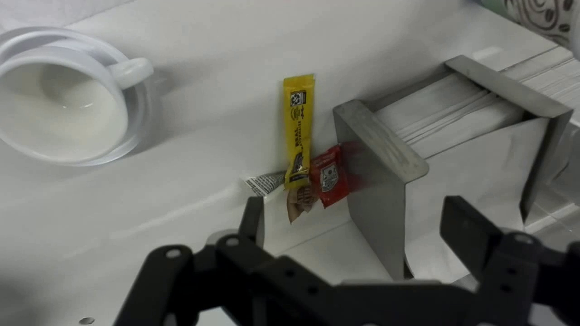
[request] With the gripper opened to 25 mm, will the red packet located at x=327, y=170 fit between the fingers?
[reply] no
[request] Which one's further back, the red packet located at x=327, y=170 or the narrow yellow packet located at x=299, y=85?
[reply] the red packet
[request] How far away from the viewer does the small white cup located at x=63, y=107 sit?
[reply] 177 mm
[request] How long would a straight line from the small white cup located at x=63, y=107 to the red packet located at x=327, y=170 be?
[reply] 221 mm
